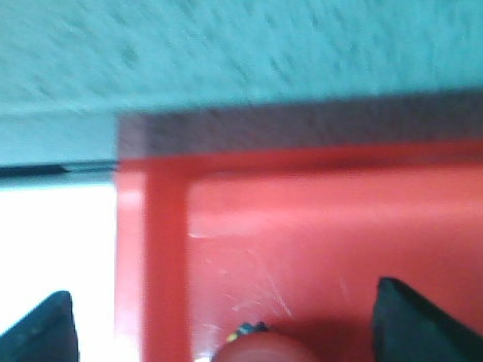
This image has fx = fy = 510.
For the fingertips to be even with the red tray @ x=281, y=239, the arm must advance 9.6cm.
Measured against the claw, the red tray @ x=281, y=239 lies right.
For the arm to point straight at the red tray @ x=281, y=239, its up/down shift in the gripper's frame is 2.6cm down.
